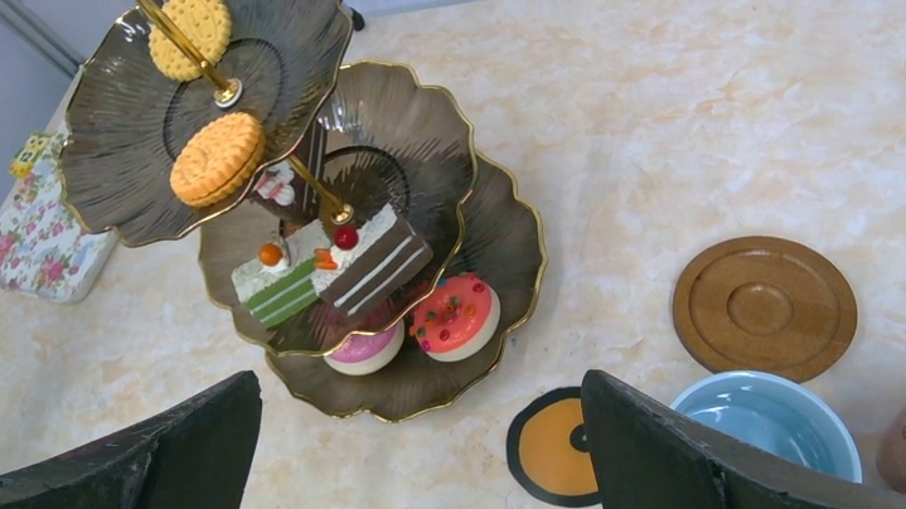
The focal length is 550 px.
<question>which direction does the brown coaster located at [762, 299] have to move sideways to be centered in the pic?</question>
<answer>Left</answer>
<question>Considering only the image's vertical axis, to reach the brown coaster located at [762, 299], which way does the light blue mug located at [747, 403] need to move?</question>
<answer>Up</answer>
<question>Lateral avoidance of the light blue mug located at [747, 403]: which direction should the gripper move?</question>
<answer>Left</answer>
